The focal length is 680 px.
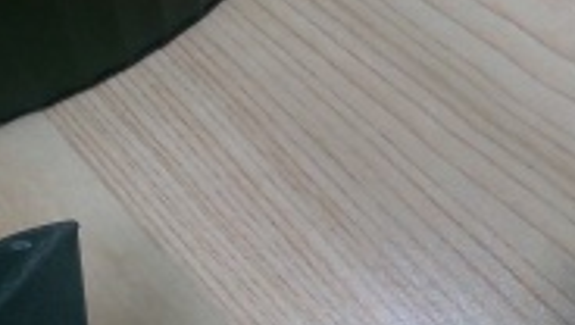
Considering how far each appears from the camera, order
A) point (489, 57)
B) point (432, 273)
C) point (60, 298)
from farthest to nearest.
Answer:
point (489, 57) > point (432, 273) > point (60, 298)

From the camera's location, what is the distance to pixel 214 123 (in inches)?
4.93

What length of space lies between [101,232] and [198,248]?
0.017 m

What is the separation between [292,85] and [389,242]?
37 millimetres

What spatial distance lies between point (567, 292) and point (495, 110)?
3.6 cm

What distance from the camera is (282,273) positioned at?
0.109m

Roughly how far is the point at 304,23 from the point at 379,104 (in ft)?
0.081

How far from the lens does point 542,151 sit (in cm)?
12.0

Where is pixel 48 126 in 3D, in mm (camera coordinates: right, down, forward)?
(-44, -6, 126)

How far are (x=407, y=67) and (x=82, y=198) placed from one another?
0.065 m

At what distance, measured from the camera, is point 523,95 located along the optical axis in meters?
0.127

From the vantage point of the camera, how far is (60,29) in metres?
0.115

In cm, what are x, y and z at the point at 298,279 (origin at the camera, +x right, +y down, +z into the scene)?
(0.2, 1.9, 10.8)

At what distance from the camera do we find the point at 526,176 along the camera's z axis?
0.384ft

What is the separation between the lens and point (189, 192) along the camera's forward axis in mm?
117

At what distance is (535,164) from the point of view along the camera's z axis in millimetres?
118

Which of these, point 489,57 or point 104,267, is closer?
point 104,267

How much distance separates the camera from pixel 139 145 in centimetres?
12.3

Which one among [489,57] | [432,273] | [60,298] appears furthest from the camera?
[489,57]

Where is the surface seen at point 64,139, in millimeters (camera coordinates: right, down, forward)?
(-40, -4, 124)

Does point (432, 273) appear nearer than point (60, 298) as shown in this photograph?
No

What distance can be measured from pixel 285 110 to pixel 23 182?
4.8 cm
